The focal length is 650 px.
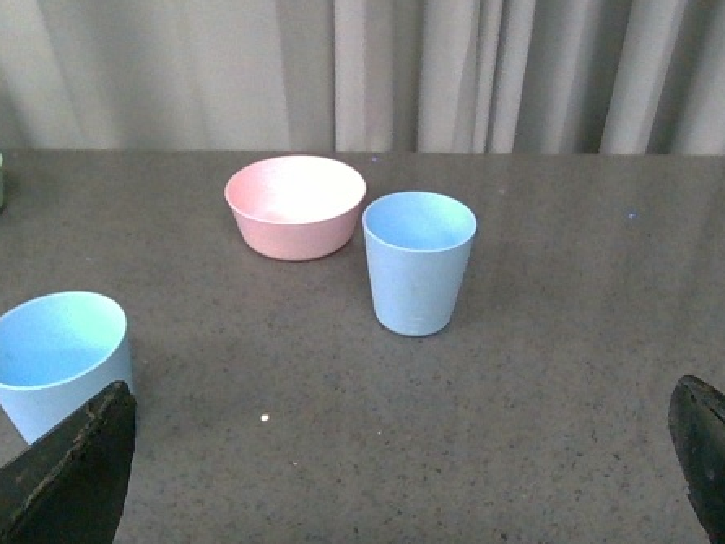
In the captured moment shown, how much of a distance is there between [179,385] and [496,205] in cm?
35.9

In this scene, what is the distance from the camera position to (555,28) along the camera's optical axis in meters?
0.666

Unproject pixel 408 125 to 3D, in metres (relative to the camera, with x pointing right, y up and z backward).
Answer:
(0.052, 0.167, -0.736)

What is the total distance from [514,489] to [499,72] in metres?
0.462

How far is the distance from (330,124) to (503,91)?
19.2cm

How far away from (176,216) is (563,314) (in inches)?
14.27

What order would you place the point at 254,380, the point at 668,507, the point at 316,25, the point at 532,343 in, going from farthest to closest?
the point at 316,25
the point at 532,343
the point at 254,380
the point at 668,507

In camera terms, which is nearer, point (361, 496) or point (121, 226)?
point (361, 496)

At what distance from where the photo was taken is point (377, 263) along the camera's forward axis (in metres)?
0.444

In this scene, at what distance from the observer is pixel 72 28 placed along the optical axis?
0.658 m

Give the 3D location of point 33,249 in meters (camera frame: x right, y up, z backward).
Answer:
(-0.294, 0.020, -0.567)

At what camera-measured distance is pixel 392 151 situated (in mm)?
744

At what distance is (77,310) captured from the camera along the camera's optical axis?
37.7cm

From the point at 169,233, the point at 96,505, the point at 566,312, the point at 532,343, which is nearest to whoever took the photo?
the point at 96,505

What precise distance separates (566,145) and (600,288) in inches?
11.08

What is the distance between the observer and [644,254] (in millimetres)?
568

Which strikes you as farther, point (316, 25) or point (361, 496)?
point (316, 25)

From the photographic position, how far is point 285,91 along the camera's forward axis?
2.270 ft

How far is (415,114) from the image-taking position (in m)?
0.728

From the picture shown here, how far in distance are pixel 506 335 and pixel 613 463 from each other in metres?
0.123

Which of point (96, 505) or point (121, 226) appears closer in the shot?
point (96, 505)

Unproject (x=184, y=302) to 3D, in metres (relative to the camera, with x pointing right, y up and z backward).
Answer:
(-0.139, -0.024, -0.503)

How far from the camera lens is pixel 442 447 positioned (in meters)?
0.389
